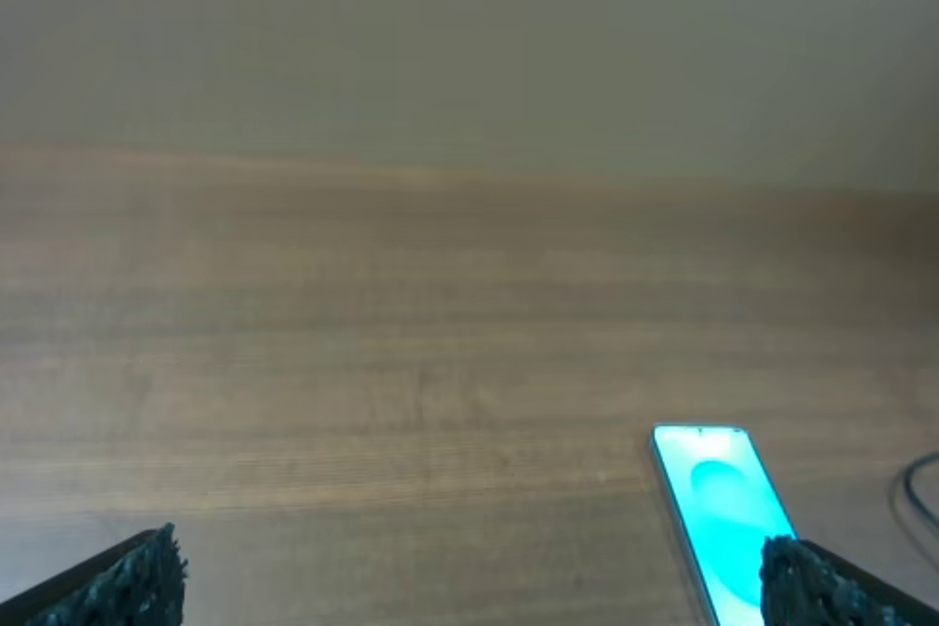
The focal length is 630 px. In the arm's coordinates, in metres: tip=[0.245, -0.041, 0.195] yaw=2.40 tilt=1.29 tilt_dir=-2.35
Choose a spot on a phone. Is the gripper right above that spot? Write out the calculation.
Phone: pixel (721, 488)
Going straight down, the gripper lands: below the picture
Error right in the picture ≈ 0.174 m
Error up in the picture ≈ 0.174 m
Picture right, in the arm's axes = (cos(yaw), sin(yaw)) = (cos(2.40), sin(2.40)) = (-0.737, 0.675)
Picture up, in the arm's axes = (-sin(yaw), cos(yaw)) = (-0.675, -0.737)
Move = error right × picture right + error up × picture up = 0.174 × (-0.737, 0.675) + 0.174 × (-0.675, -0.737) = (-0.246, -0.011) m
Target = tip + move = (0.245, -0.041) + (-0.246, -0.011) = (-0.001, -0.052) m
Length of the move = √((-0.246)² + (-0.011)²) = 0.246 m
Lined up (within 0.02 m)? 0.246 ≥ 0.02, so no
